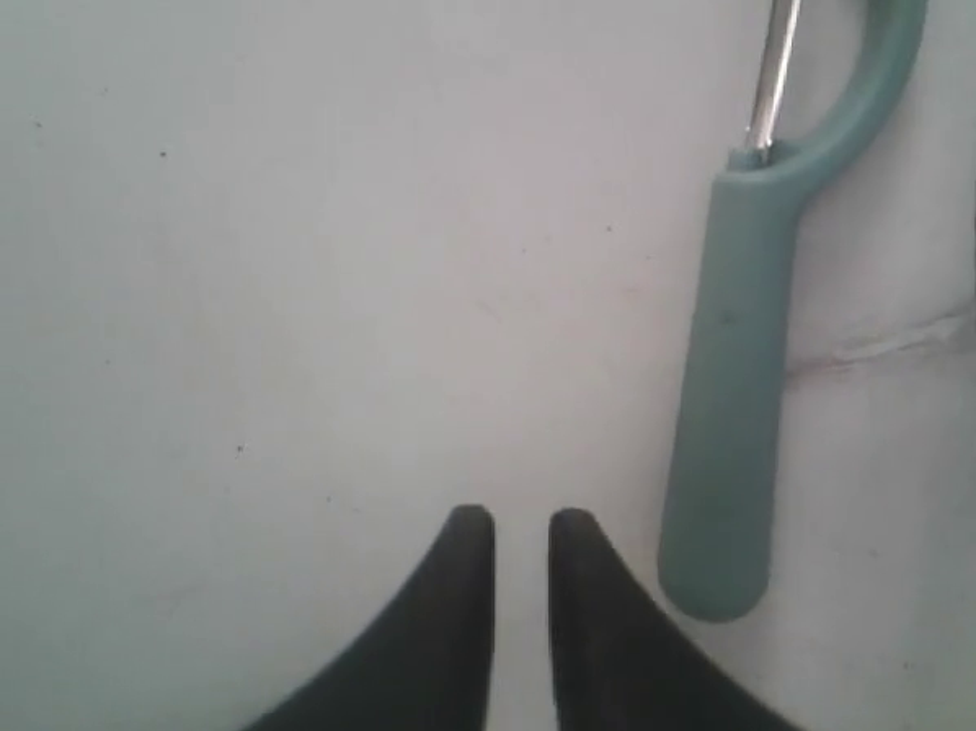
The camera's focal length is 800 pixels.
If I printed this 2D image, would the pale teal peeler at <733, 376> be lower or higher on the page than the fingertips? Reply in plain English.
In the 2D image, the pale teal peeler at <733, 376> appears higher than the fingertips.
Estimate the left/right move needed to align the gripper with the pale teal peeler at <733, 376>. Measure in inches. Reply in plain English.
The lateral shift required before the jaws line up with the pale teal peeler at <733, 376> is 1.7 inches to the right.
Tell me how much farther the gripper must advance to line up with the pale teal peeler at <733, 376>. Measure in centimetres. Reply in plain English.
The pale teal peeler at <733, 376> lies ahead of the gripper tips, along the gripper axis, by 5.0 centimetres.
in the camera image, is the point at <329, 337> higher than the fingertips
Yes.
